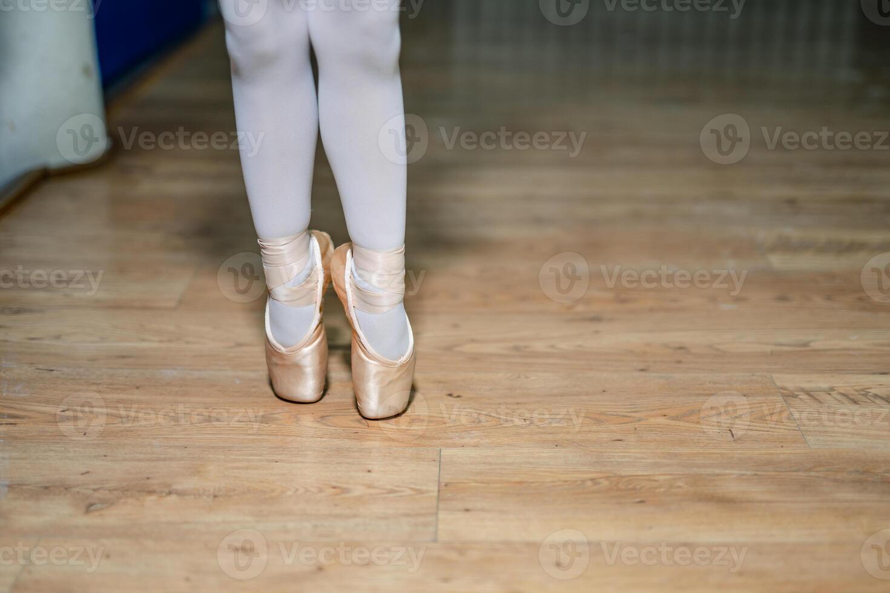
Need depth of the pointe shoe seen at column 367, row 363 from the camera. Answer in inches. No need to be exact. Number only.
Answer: 60
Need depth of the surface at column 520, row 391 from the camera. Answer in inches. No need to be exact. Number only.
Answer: 64
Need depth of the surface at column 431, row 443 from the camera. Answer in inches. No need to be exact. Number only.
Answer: 60
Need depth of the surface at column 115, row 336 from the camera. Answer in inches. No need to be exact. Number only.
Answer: 69
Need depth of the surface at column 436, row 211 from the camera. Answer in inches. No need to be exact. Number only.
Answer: 85
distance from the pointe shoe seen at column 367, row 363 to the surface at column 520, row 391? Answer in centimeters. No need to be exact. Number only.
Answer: 21
